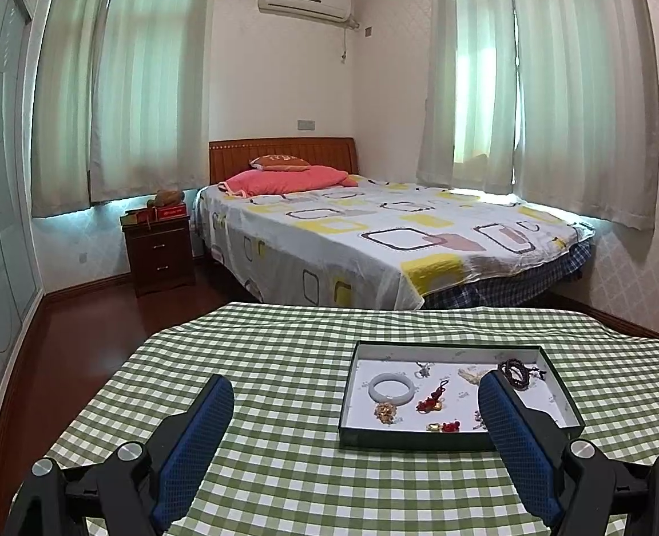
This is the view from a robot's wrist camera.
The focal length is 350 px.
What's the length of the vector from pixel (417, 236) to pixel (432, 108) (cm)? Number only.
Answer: 158.4
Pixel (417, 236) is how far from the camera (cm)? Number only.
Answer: 112.1
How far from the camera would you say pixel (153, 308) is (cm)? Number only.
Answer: 198.2
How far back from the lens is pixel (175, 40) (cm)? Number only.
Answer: 201.6
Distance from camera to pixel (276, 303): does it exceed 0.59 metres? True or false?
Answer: true
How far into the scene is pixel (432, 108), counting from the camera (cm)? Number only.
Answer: 223.9
